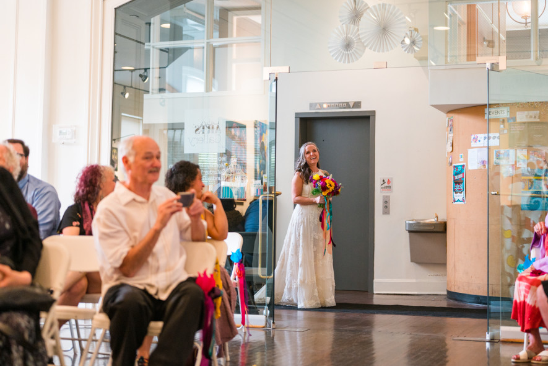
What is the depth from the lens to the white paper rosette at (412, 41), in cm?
600.8
